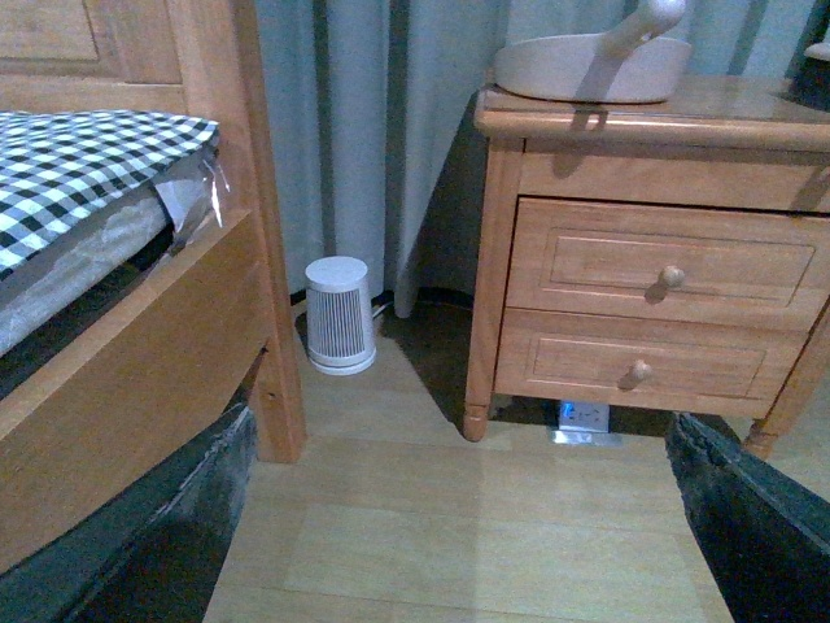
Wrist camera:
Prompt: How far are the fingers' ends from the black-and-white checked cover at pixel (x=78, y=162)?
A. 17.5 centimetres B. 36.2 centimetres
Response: B.

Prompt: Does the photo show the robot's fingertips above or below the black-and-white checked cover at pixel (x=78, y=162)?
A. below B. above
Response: A.

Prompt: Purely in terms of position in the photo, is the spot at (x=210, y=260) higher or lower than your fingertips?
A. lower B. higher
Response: B.

